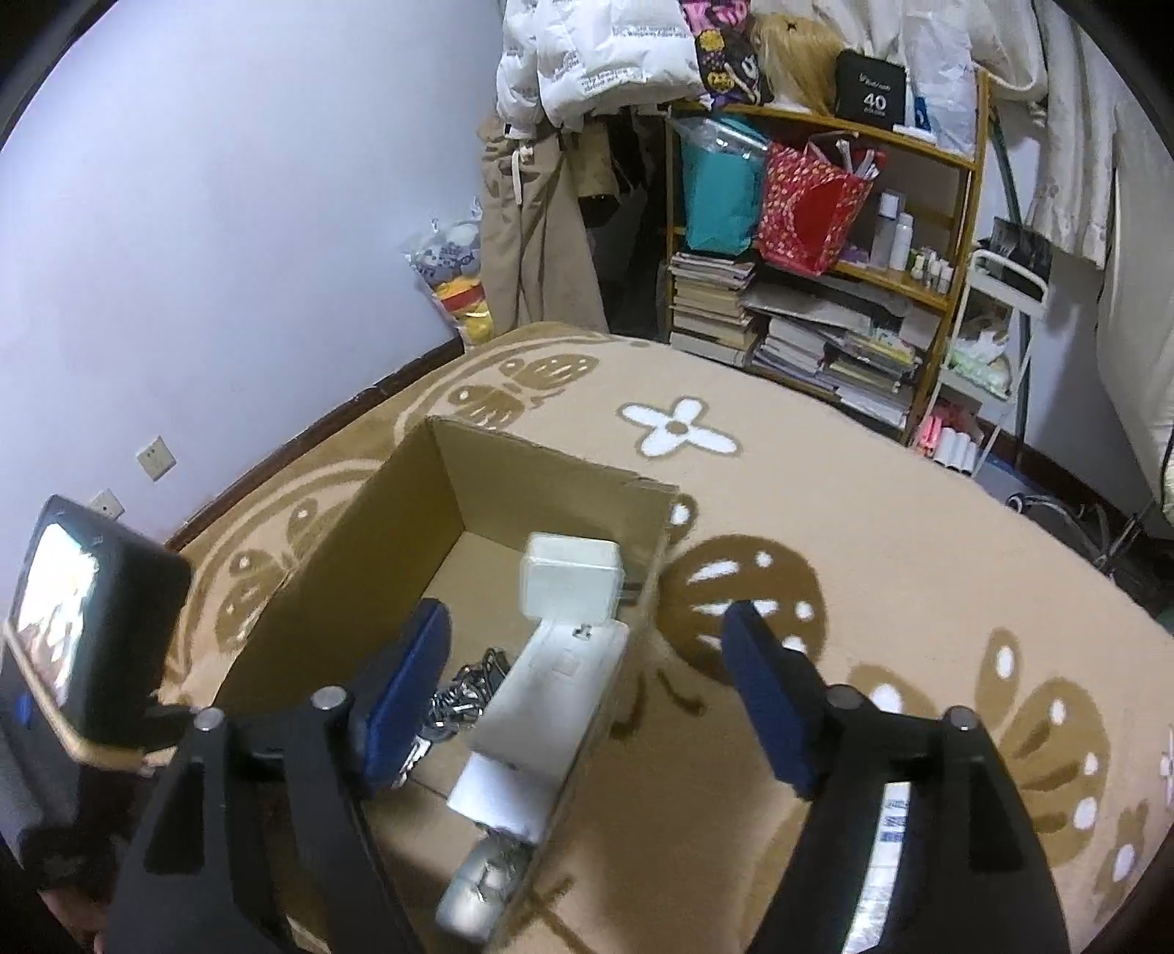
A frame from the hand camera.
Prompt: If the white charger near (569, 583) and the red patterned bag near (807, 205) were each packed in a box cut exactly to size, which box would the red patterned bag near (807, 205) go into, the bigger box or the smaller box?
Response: The bigger box.

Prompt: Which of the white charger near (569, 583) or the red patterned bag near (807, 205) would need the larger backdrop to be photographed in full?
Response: The red patterned bag.

